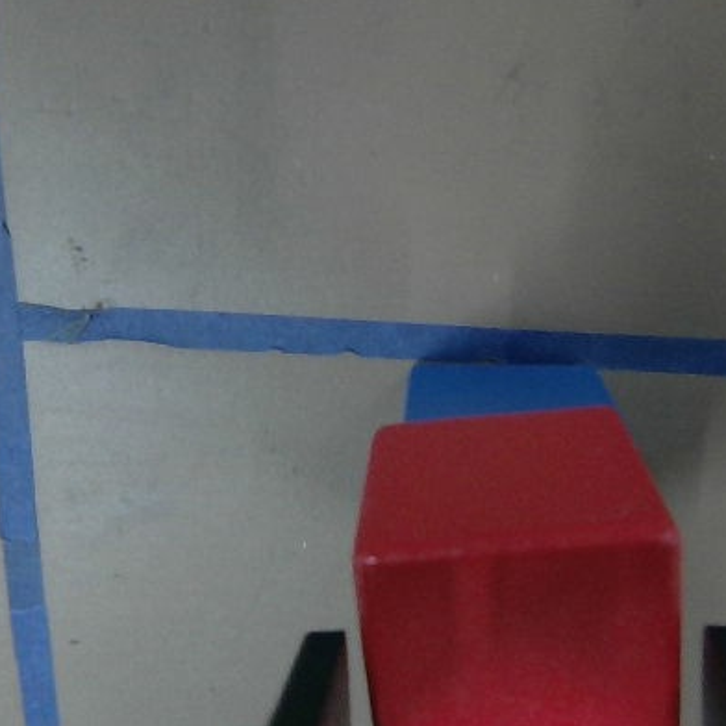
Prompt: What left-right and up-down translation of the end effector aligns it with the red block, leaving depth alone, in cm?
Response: Left 0.3cm, then up 3.1cm.

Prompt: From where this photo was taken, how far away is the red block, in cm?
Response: 12.8cm.

